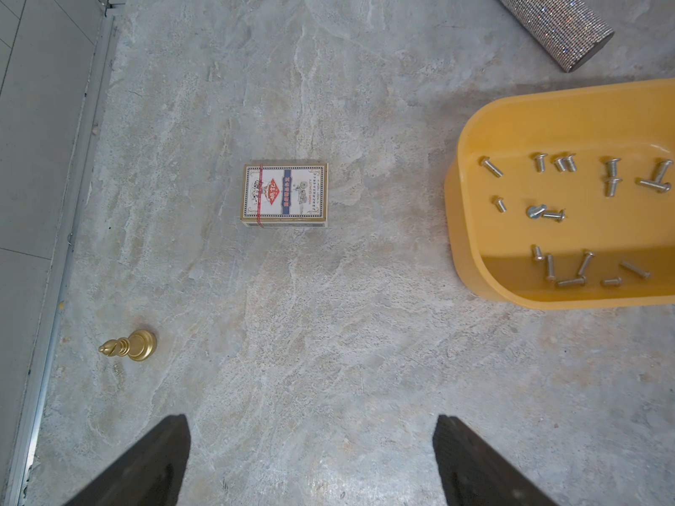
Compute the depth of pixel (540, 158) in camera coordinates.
That's 29.7 cm.
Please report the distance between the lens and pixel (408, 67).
It's about 33.1 cm away.
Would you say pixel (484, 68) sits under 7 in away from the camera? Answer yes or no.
no
